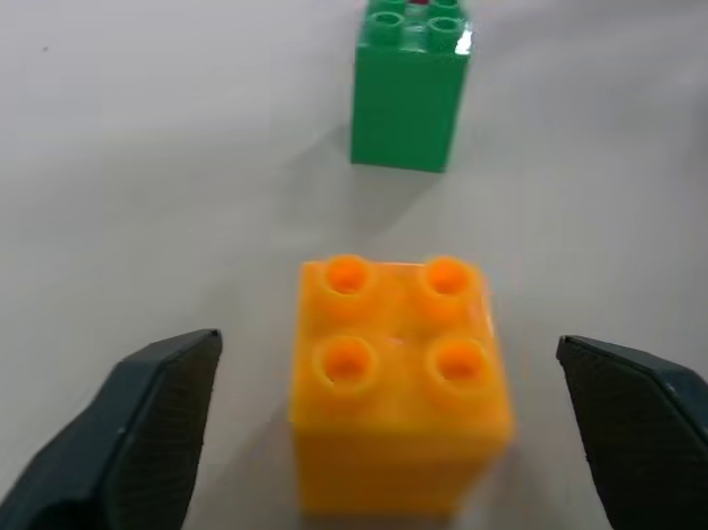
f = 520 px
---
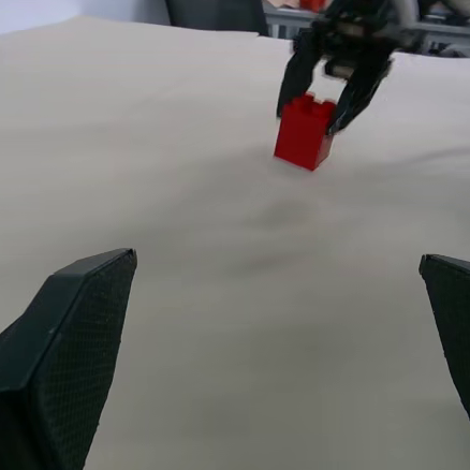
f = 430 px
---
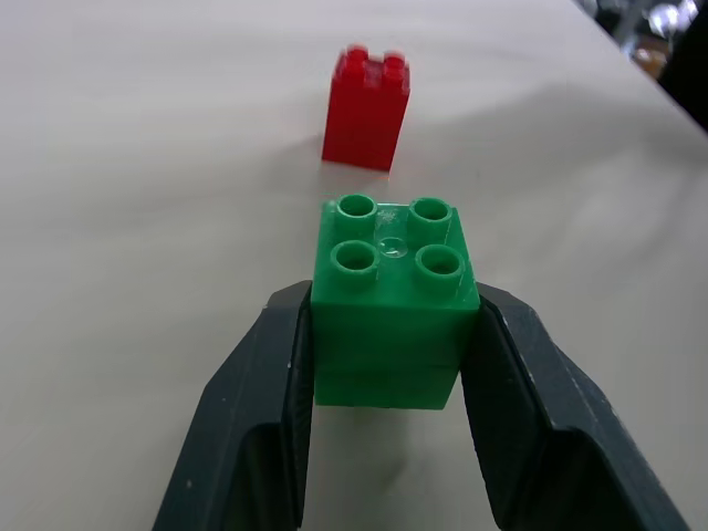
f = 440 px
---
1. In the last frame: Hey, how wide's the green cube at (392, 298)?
Best guess: 0.032 m.
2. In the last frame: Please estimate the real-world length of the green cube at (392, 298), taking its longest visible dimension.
0.048 m end to end.
